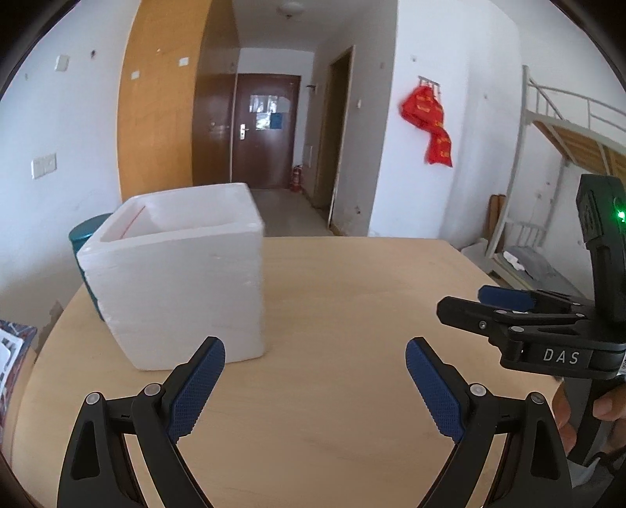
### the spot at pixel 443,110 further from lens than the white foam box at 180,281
yes

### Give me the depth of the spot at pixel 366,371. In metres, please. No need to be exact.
about 0.26 metres

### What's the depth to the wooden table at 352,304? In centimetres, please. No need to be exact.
about 37 centimetres

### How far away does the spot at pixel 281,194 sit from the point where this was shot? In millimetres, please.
about 3605 millimetres

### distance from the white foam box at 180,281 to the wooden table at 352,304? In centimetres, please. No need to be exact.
about 26 centimetres

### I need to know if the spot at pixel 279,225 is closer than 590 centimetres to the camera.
yes

